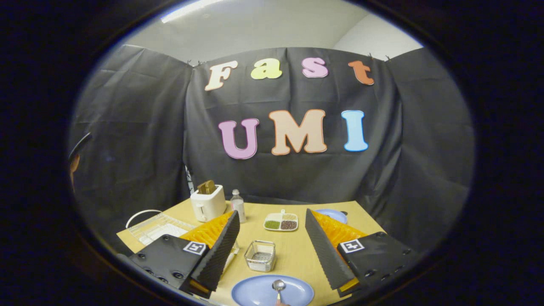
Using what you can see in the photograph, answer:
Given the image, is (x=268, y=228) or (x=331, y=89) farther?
(x=331, y=89)

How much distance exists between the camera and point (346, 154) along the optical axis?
77.3cm

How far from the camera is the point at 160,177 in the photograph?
0.76 meters

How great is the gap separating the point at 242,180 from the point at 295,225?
0.54 metres

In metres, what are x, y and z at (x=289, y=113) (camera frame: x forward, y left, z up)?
(0.824, -0.093, 0.323)

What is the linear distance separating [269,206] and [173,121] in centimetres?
103.4

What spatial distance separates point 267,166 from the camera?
892 millimetres

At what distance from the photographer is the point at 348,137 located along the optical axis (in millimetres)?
761

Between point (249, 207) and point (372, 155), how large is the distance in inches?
32.63

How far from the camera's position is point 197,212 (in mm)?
547

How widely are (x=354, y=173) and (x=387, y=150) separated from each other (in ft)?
0.99

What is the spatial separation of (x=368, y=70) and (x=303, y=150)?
919mm

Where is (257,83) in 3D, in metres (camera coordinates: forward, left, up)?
(0.848, 0.117, 0.608)

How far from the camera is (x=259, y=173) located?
90.9 cm

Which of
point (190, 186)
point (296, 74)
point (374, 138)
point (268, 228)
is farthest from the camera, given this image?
point (190, 186)

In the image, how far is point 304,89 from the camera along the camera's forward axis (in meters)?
0.79

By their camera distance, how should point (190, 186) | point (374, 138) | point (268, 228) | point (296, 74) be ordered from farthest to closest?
point (190, 186), point (296, 74), point (374, 138), point (268, 228)

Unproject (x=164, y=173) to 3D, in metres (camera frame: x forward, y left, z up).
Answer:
(0.795, 0.824, -0.127)

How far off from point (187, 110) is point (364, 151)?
1381 mm

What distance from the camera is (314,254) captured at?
1.171 ft

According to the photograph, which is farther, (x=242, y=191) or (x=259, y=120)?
(x=242, y=191)

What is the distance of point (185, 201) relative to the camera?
0.79 meters
